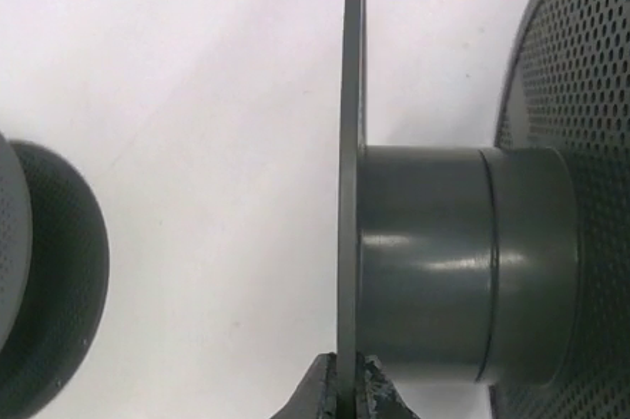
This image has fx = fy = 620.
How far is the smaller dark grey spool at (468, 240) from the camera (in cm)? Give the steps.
True size ≈ 7.1 cm
Edges: (468, 148), (468, 381)
Size in the image = 381 - 148 = 233 px
Depth = focal length · true size / size in the image = 620 · 7.1 / 233 = 18.9 cm
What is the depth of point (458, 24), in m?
0.343
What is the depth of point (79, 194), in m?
0.389
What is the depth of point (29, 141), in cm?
41.7
